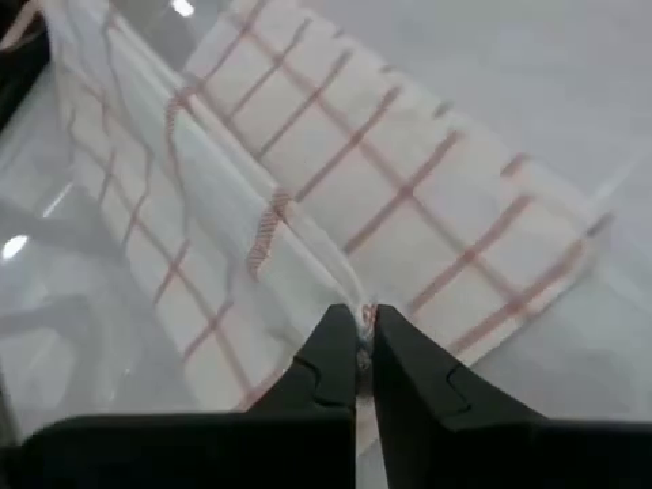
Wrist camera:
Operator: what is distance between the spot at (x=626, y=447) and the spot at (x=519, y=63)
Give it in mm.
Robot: 277 millimeters
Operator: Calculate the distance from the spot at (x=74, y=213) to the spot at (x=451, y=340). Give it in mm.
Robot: 400 millimeters
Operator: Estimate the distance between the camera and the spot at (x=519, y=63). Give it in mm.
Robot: 264 millimeters
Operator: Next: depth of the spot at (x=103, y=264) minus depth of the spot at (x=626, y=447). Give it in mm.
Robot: 369 millimeters
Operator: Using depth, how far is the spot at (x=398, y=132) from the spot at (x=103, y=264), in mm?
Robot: 293 millimeters
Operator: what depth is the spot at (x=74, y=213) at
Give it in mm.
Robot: 452 millimeters
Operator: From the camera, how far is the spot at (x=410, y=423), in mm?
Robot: 71 millimeters
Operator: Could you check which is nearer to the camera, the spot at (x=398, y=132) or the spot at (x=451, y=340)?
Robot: the spot at (x=451, y=340)
